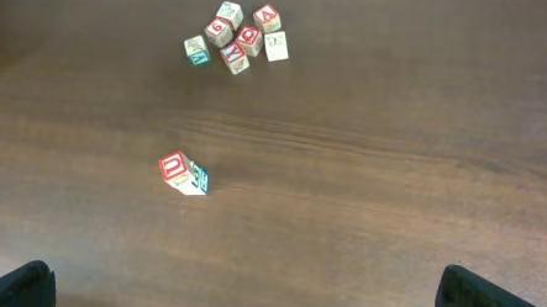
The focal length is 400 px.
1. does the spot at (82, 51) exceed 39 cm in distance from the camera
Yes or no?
Yes.
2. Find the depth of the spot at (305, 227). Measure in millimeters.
The spot at (305, 227) sits 518 mm from the camera.
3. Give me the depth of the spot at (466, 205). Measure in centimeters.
The z-distance from the camera to the spot at (466, 205) is 50.2 cm.
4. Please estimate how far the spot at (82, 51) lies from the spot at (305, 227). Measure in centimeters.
The real-world distance between the spot at (82, 51) and the spot at (305, 227) is approximately 50.5 cm.
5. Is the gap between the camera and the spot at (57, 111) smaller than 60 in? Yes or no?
Yes.
